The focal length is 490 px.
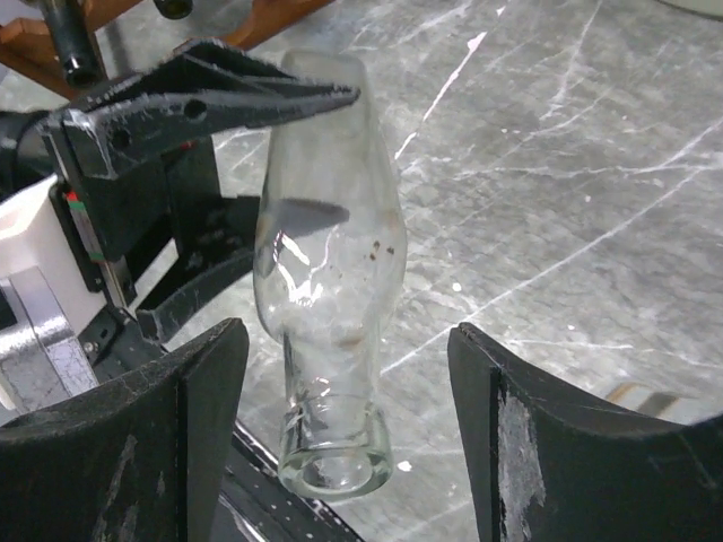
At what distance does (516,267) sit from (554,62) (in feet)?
0.61

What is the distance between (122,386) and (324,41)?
1.569ft

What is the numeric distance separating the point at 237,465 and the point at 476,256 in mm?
293

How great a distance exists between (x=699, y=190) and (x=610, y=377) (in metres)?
0.17

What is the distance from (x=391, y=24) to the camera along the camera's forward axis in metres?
0.48

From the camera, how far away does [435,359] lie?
423mm

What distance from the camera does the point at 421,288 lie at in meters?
0.43

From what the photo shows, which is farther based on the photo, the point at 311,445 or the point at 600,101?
the point at 600,101

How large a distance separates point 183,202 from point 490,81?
1.043 feet

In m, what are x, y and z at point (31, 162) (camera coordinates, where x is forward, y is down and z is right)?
(0.208, -0.046, -0.141)

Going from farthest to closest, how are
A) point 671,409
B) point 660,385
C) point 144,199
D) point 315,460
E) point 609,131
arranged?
1. point 609,131
2. point 660,385
3. point 671,409
4. point 144,199
5. point 315,460

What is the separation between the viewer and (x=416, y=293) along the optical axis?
1.428 ft

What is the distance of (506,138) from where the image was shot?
431 millimetres

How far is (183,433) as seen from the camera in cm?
9.8

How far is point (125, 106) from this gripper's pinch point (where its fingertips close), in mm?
108

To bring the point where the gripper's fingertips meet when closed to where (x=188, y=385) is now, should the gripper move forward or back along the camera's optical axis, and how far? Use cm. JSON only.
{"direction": "back", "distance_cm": 4.9}

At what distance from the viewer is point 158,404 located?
87 mm

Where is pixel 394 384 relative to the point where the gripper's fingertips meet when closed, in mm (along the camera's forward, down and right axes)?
(282, 82, 33)

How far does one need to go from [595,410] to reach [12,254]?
0.566ft

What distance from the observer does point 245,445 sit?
0.46 metres

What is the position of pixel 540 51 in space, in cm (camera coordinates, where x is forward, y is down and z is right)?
(43.2, -19.6, 16.0)

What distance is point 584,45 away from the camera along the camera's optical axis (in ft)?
1.38

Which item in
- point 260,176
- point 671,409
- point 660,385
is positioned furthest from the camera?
point 260,176

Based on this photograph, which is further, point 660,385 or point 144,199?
point 660,385

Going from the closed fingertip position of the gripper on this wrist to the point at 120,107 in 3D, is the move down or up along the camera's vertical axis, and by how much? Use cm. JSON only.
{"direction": "up", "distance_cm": 7.3}

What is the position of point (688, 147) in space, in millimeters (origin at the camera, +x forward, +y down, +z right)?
(388, -100, 264)

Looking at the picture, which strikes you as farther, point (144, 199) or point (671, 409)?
point (671, 409)
